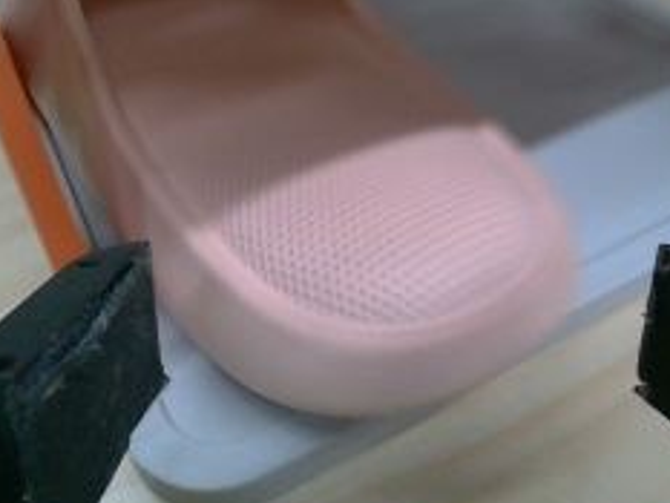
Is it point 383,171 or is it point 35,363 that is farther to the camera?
point 383,171

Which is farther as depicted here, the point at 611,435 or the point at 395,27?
the point at 395,27

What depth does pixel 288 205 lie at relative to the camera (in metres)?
0.126

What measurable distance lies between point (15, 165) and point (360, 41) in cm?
9.8

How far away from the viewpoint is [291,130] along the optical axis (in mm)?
143

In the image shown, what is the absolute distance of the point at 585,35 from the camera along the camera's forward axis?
0.766 ft

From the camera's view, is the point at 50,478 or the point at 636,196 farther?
the point at 636,196

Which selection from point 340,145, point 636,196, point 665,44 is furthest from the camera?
point 665,44

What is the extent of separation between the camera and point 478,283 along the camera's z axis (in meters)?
0.120

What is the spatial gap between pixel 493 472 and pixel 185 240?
81 millimetres

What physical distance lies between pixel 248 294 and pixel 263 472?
0.035 m

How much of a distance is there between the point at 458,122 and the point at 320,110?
33 millimetres

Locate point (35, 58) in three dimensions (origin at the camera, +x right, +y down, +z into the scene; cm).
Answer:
(-7.8, -5.1, 16.4)

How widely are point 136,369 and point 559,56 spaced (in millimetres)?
194

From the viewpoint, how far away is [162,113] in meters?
0.149

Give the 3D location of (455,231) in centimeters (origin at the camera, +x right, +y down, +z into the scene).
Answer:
(2.4, -0.4, 12.4)

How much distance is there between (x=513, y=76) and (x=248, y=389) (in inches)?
5.75

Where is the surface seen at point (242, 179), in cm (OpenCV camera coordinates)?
(-1.9, -1.5, 13.2)

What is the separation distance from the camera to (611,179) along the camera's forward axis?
180 millimetres

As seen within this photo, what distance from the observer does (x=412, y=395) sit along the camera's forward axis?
0.118 m

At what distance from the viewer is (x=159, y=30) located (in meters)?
0.183

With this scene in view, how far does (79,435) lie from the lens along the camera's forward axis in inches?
2.90

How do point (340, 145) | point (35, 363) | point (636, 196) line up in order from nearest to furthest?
point (35, 363), point (340, 145), point (636, 196)
